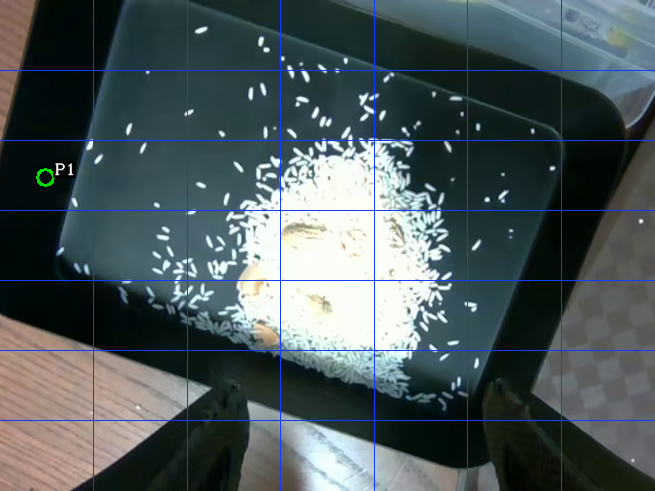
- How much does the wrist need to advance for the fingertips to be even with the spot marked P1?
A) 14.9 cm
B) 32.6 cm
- A
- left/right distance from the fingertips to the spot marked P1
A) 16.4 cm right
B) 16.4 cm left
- B
